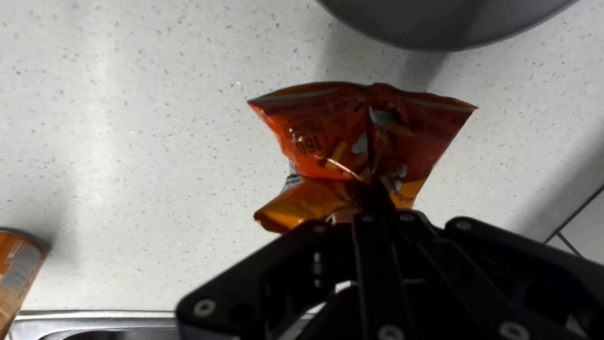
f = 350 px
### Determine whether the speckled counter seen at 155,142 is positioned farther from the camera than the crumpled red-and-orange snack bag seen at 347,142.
yes

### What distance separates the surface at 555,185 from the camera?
0.353 m

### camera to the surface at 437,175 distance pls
0.318 m

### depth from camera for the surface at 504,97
0.274 m

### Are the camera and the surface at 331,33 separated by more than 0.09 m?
yes

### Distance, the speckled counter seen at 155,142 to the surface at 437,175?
0.242 m

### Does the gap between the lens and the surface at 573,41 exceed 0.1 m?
yes

